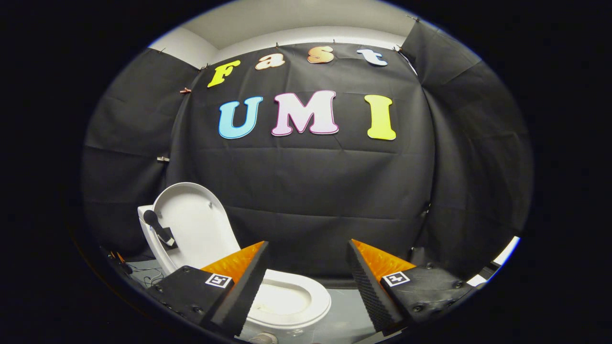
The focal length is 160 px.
The actual distance between the spot at pixel x=313, y=154 and the spot at pixel x=238, y=212 is close to 55.2 centimeters.
The actual distance between the spot at pixel x=222, y=77 and the spot at pixel x=333, y=93 is close to 97.9 centimeters.
The actual distance between the spot at pixel x=254, y=212 and the spot at pixel x=326, y=90 is close to 88.9 centimeters.
The distance from the camera to the spot at pixel x=238, y=212 is 80.3 centimeters.
